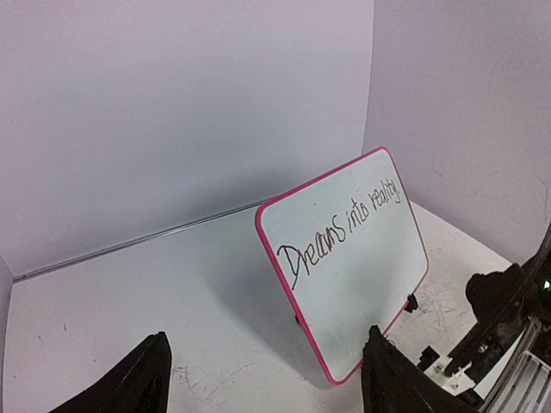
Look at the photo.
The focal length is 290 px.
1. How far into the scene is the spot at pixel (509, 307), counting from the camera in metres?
approximately 0.200 meters
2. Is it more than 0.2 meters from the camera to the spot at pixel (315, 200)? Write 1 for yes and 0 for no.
1
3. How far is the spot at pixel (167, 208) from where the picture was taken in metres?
approximately 0.732 meters
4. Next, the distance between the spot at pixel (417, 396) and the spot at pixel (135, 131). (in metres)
approximately 0.670 meters
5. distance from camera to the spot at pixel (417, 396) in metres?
approximately 0.056 meters
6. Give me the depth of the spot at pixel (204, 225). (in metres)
approximately 0.731 meters
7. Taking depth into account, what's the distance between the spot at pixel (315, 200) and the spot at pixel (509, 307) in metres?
approximately 0.272 meters
